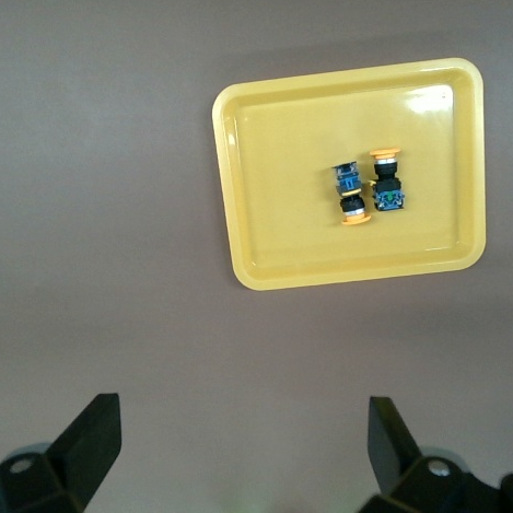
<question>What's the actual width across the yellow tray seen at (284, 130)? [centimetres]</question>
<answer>33.4</answer>
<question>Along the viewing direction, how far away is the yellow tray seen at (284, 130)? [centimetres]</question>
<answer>55.4</answer>
